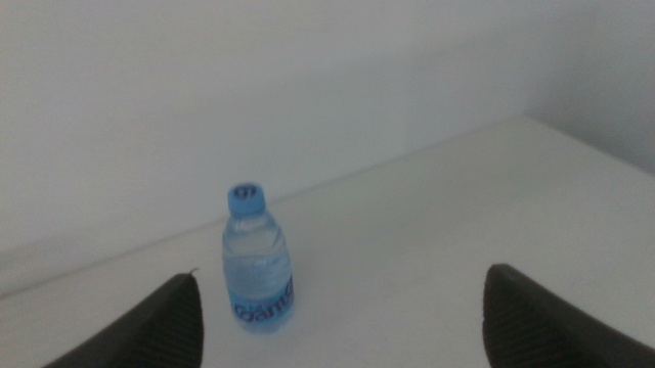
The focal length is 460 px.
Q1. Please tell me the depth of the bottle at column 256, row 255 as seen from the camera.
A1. 0.406 m

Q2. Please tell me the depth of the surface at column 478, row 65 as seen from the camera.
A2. 0.707 m

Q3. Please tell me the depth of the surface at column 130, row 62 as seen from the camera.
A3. 0.461 m

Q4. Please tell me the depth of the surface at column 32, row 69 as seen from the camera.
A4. 0.422 m

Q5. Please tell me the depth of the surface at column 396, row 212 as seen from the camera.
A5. 0.620 m

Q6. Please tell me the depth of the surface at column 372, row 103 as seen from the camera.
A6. 0.643 m

